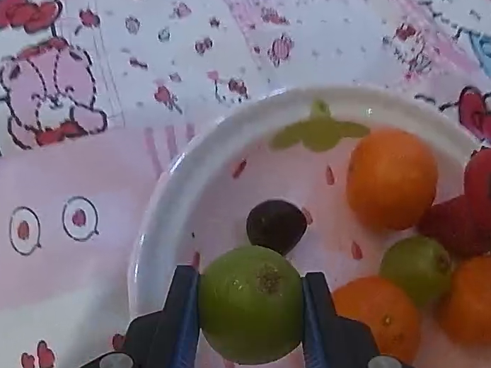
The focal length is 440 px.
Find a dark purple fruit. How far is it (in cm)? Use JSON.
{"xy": [277, 226], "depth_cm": 17.3}
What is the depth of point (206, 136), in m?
0.176
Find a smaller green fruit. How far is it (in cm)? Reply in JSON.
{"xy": [417, 269], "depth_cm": 16.5}
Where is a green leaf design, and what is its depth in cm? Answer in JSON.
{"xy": [320, 134], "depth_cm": 20.4}
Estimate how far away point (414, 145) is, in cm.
18.0
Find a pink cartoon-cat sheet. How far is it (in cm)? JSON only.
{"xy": [19, 116], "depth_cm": 16.3}
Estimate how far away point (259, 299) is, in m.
0.107
